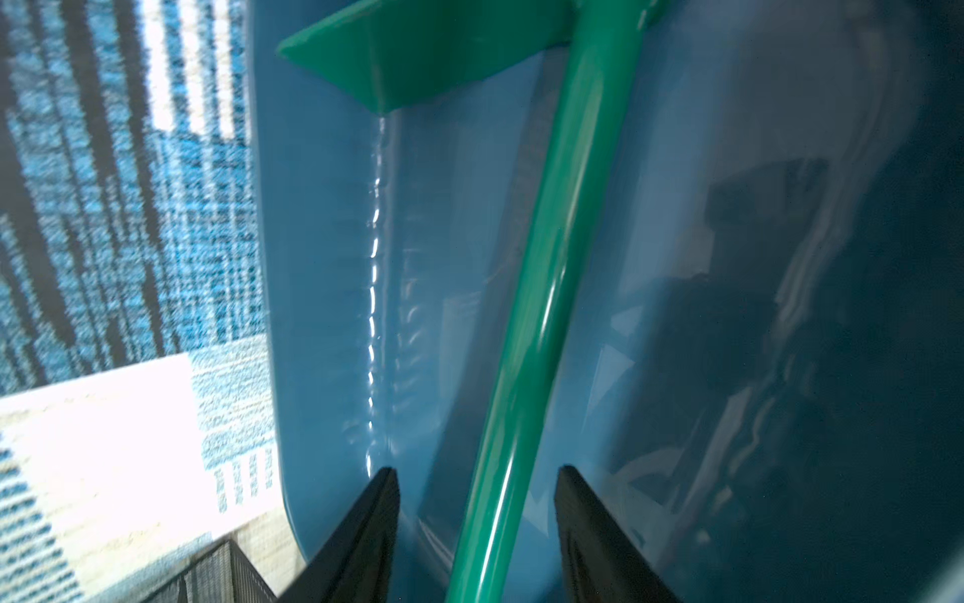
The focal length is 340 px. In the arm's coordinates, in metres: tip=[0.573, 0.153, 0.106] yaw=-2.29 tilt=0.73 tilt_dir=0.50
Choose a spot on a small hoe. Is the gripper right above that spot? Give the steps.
Small hoe: at (553, 250)
Spot straight below the gripper: (534, 439)
Gap right in the image ≈ 0.000 m
Gap up in the image ≈ 0.060 m
Image right, in the arm's axes = (cos(yaw), sin(yaw)) = (cos(-2.29), sin(-2.29)) = (-0.659, -0.752)
Image up, in the arm's axes = (-sin(yaw), cos(yaw)) = (0.752, -0.659)
Move = gap right × image right + gap up × image up = 0.000 × (-0.659, -0.752) + 0.060 × (0.752, -0.659) = (0.045, -0.040) m
Target = tip + move = (0.573, 0.153) + (0.045, -0.040) = (0.618, 0.113) m
Distance to move = √(0.045² + (-0.040)²) = 0.060 m
Lined up (within 0.02 m)? 0.060 ≥ 0.02, so no
